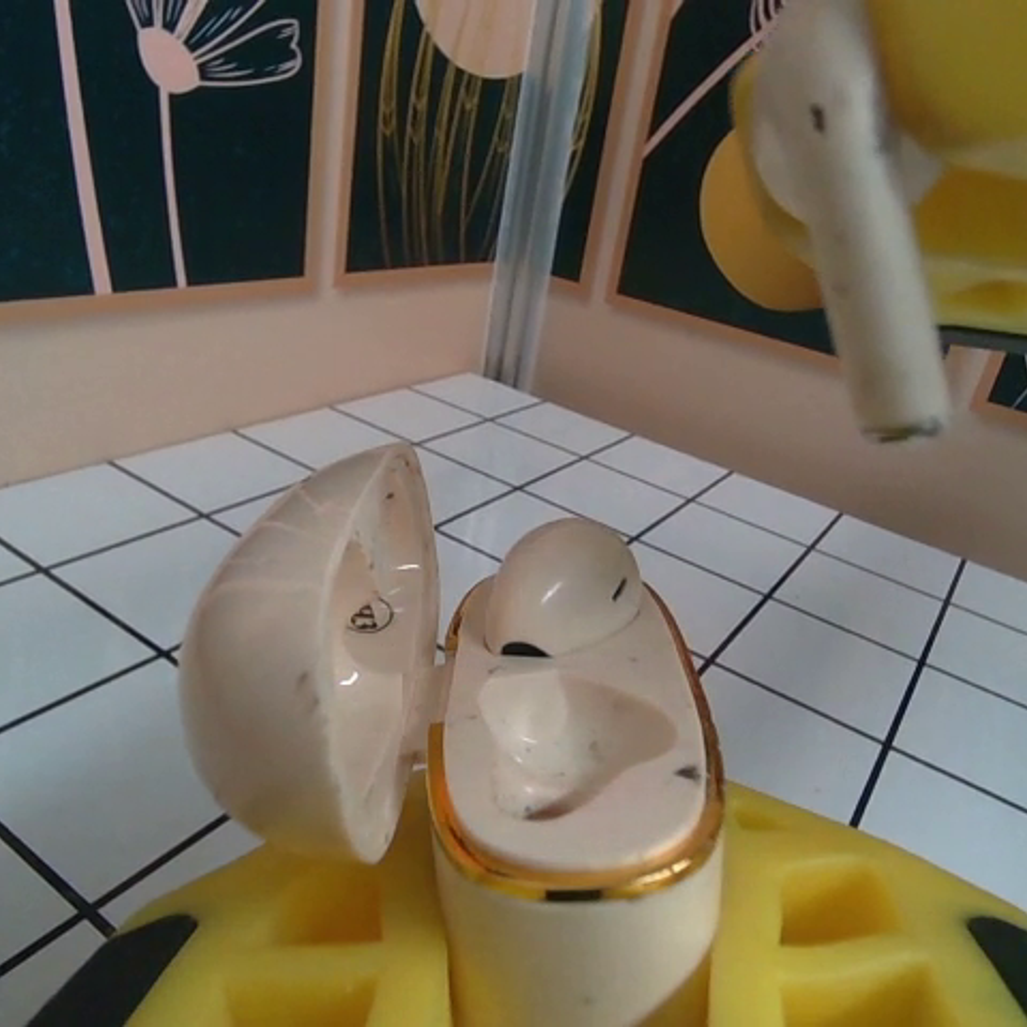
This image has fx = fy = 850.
1. If this photo were flipped horizontally, which side of the lid located at <307, 653> would the seated earbud located at <568, 587> appear on, left or right?
Left.
2. Would the lid located at <307, 653> sit on the left once the photo is rotated through 180 degrees?
No.
3. For a time-of-flight sensor at the lens, would the seated earbud located at <568, 587> or the lid located at <307, 653> return its echo earlier? Answer the lid located at <307, 653> or the seated earbud located at <568, 587>.
The lid.
